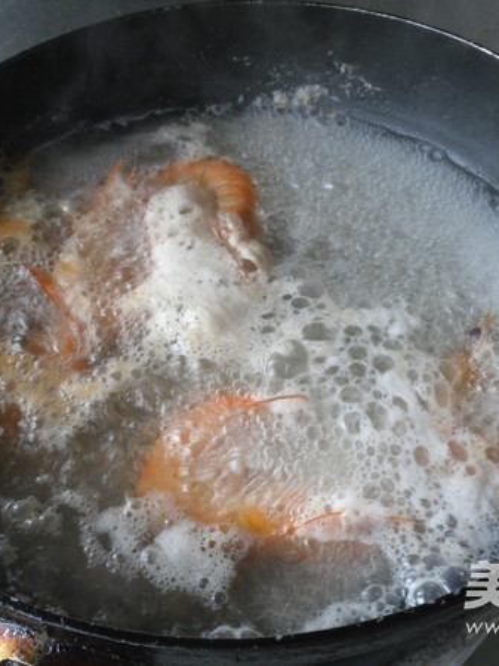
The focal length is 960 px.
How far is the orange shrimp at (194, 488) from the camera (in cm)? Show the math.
Opposite edges: (138, 494), (303, 398)
Actual size ≈ 7.3 cm
Apparent size = √((303 - 138)² + (494 - 398)²) = 191 px
Distance = focal length × actual size / apparent size = 960 × 7.3 / 191 = 36.7 cm
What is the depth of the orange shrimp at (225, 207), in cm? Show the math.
Opposite edges: (168, 166), (264, 267)
Actual size ≈ 6.6 cm
Apparent size = √((264 - 168)² + (267 - 166)²) = 139 px
Distance = focal length × actual size / apparent size = 960 × 6.6 / 139 = 45.6 cm
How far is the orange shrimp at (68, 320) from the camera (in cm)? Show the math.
Opposite edges: (41, 268), (82, 368)
Actual size ≈ 4.6 cm
Apparent size = √((82 - 41)² + (368 - 268)²) = 108 px
Distance = focal length × actual size / apparent size = 960 × 4.6 / 108 = 40.9 cm
